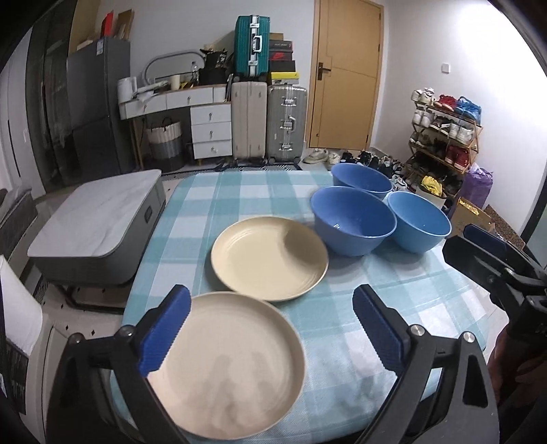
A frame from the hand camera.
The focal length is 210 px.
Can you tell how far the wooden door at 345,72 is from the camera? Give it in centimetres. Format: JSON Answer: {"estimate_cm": 175.3}
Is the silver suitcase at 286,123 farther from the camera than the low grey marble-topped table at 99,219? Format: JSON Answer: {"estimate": true}
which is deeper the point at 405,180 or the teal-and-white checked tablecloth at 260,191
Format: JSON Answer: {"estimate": "point at 405,180"}
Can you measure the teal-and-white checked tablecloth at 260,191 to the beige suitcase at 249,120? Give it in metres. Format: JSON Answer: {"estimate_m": 1.279}
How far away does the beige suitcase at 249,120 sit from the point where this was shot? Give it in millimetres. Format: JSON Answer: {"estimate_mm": 1558}
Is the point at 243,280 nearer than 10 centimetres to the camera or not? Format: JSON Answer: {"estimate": false}
